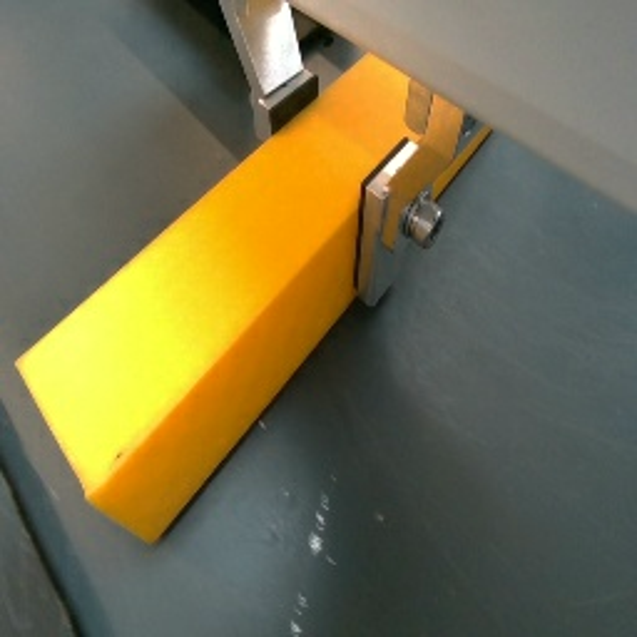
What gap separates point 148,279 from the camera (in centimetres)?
10.4

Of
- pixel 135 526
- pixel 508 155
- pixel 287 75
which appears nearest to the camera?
pixel 135 526

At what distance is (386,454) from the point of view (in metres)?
0.127

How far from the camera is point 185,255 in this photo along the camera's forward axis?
0.353 ft

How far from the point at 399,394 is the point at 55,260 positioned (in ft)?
0.465

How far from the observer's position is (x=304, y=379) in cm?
13.7

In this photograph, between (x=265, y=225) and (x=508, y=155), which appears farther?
(x=508, y=155)

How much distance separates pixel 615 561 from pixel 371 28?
13.0 centimetres

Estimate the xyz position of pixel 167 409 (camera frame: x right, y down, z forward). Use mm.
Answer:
(-33, 16, 89)

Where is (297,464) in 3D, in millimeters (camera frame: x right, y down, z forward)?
(-5, 35, 125)

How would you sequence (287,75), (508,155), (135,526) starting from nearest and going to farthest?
(135,526) < (287,75) < (508,155)

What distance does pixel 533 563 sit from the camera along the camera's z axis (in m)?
0.114

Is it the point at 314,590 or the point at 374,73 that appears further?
the point at 374,73

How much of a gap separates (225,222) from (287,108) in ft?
0.131

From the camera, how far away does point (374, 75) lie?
0.143 metres

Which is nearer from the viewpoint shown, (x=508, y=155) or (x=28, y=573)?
(x=28, y=573)

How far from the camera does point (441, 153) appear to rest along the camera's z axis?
0.365 feet

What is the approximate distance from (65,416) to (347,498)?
79 mm

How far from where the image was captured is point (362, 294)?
13.3 centimetres

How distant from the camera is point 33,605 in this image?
0.100m

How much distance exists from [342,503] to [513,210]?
0.121m

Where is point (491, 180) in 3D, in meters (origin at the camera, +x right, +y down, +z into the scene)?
(0.082, -0.047, 0.175)

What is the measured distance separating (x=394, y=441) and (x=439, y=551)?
0.027 metres
